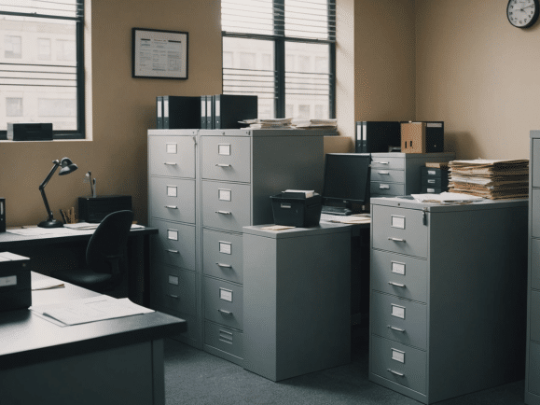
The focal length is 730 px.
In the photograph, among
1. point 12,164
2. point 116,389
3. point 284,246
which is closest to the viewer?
point 116,389

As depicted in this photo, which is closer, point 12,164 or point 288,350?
point 288,350

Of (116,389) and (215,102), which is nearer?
(116,389)

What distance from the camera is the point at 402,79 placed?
6104mm

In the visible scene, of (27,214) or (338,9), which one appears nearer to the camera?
(27,214)

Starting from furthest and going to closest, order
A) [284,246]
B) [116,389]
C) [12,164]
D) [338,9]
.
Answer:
[338,9]
[12,164]
[284,246]
[116,389]

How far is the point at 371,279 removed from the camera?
3.85 meters

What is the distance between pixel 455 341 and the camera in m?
3.60

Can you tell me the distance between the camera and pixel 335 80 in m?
6.10

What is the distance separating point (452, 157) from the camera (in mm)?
5448

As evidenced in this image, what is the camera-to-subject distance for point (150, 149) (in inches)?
195

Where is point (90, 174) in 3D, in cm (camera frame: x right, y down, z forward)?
(-120, -19, 494)

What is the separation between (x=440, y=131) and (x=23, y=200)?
9.83 ft

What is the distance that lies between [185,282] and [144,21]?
1.83 metres

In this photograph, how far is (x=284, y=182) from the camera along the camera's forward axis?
4246 mm

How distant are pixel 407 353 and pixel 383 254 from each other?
1.69 ft

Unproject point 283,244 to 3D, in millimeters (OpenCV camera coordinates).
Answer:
(69, 220, 3842)

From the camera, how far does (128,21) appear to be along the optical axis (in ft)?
16.4

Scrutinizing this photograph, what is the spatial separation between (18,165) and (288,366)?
7.15ft

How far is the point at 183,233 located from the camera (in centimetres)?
468

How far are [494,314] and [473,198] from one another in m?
0.62

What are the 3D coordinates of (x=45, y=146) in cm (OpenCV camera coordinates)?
(-146, -37, 480)

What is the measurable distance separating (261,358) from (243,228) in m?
0.72
